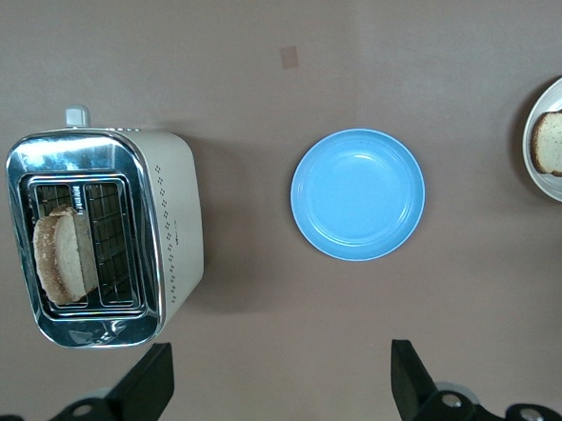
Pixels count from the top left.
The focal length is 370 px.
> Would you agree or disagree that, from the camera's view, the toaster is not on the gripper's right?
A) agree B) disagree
A)
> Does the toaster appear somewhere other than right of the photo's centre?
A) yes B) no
A)
